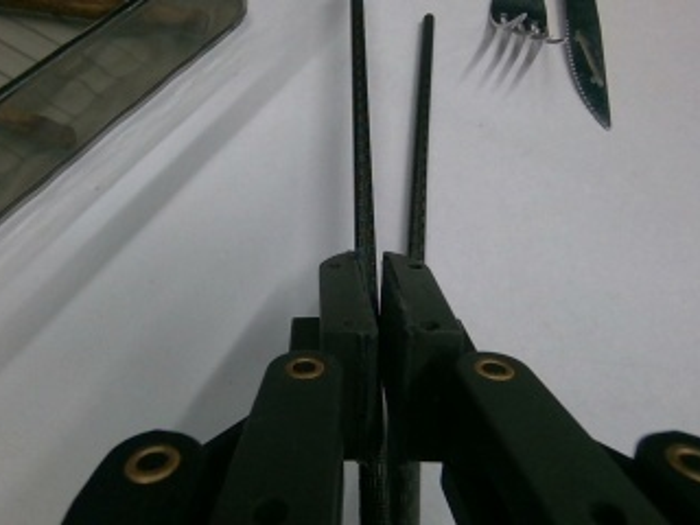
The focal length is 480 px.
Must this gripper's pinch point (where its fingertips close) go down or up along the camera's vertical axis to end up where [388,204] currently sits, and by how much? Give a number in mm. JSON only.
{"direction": "up", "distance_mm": 24}

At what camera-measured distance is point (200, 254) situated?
0.129 metres

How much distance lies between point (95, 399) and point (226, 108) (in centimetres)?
9.8

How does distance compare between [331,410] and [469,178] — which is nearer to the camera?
[331,410]

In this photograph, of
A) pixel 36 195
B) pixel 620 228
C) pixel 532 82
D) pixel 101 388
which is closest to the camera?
pixel 101 388

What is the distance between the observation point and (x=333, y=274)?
96 mm

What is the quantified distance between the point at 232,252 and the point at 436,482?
0.077m

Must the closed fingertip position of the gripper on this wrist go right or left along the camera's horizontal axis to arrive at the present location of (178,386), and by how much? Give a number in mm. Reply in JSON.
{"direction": "left", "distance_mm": 46}

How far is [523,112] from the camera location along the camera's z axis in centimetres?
17.2

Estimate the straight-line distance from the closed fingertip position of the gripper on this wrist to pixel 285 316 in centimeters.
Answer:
2.6

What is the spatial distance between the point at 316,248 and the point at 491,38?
12.0 cm

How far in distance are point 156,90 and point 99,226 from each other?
0.054m

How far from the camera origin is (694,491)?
5.3 centimetres

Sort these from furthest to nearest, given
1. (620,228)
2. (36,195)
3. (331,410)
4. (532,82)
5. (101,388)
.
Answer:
(532,82) → (620,228) → (36,195) → (101,388) → (331,410)

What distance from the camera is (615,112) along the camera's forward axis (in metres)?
0.178

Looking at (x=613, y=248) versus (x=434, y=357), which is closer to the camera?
(x=434, y=357)

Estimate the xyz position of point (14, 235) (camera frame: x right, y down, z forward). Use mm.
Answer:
(-92, -7, 124)

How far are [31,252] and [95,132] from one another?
42 millimetres

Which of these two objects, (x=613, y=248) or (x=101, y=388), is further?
(x=613, y=248)

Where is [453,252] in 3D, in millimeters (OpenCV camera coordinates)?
(30, -3, 140)

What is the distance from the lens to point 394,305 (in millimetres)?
87

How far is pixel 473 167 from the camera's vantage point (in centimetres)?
15.7

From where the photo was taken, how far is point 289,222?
5.43 inches

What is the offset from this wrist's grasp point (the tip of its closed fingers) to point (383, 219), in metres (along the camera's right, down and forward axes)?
(0.005, -0.019, 0.030)

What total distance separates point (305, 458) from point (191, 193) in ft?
0.338

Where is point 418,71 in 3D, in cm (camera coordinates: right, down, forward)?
(2.5, -7.0, 17.5)

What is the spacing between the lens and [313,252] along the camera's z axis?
0.134 m
